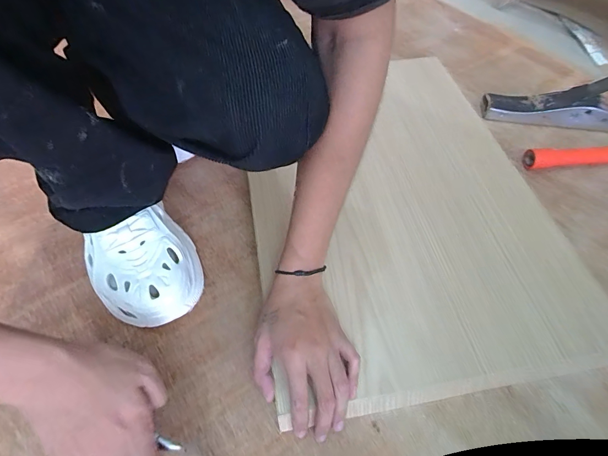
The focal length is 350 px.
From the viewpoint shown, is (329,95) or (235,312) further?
(235,312)

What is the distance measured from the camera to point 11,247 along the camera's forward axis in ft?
1.46

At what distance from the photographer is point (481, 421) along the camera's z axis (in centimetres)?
34.7

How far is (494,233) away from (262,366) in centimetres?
32.4

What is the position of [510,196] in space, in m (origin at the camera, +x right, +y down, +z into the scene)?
(0.281, -0.043, 0.475)

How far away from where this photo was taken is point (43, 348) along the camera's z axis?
0.25 metres

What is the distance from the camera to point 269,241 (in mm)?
430

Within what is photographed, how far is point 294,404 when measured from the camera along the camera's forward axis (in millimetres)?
311

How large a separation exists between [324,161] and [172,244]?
0.709 ft

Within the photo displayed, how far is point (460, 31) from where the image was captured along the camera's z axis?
73.7cm

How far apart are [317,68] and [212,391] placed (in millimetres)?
321

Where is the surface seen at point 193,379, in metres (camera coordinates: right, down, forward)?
(-0.117, 0.160, 0.363)

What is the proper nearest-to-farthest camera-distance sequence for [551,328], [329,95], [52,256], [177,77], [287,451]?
[177,77], [329,95], [287,451], [551,328], [52,256]

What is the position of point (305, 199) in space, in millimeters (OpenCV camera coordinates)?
(1, -25, 308)

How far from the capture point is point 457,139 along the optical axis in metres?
0.54

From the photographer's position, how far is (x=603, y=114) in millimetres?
560

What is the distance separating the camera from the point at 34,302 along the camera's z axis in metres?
0.41

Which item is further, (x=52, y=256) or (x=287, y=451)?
(x=52, y=256)

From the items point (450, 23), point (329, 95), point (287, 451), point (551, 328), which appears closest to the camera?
point (329, 95)

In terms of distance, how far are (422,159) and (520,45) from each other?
445 millimetres

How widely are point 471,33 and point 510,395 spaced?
2.299ft

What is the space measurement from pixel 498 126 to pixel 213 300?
0.53 metres

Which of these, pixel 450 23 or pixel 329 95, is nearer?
pixel 329 95
